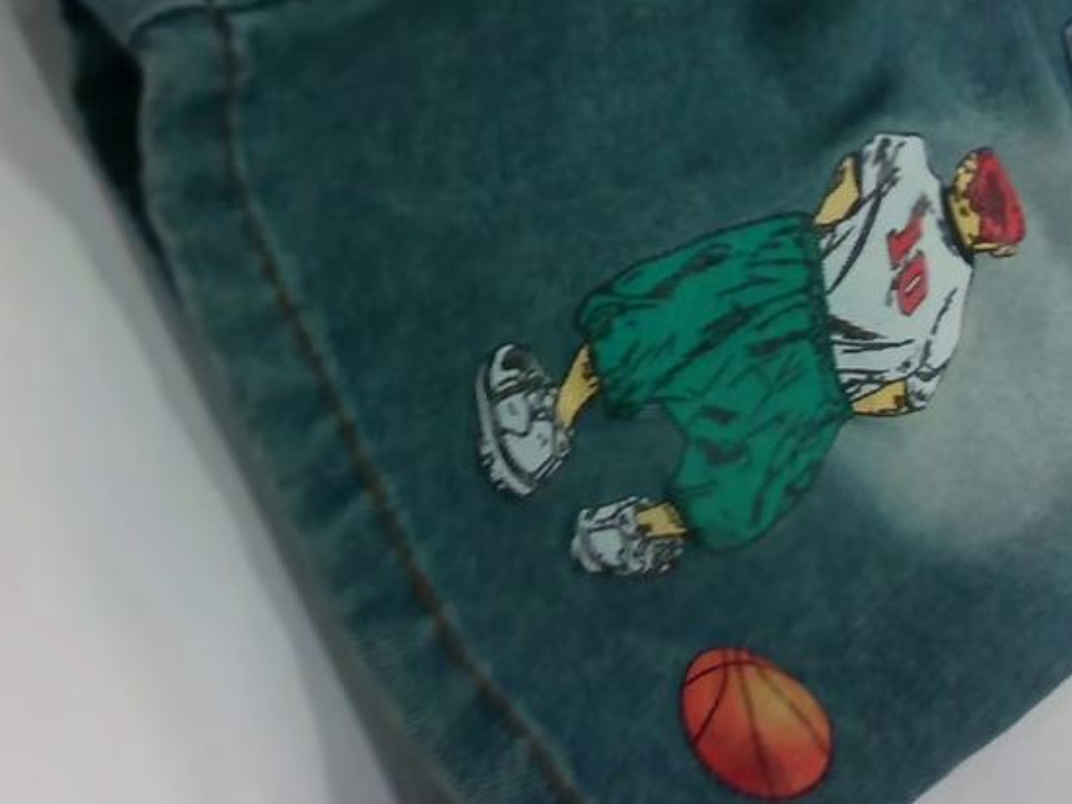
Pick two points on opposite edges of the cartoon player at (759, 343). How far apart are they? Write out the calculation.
Real span ≈ 5.2 cm
Edges: (697, 241), (826, 454)
Span in the image = √((826 − 697)² + (454 − 241)²) = 249 px
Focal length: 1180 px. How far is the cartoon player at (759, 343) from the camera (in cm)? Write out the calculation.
Distance from the camera = focal length × real span ÷ span in the image = 1180 × 5.2 ÷ 249 = 24.6 cm
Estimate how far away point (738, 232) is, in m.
0.24
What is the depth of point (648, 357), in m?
0.22
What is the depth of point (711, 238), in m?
0.23
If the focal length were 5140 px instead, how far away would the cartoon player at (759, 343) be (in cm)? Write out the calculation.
Distance from the camera = focal length × real span ÷ span in the image = 5140 × 5.2 ÷ 249 = 107.3 cm
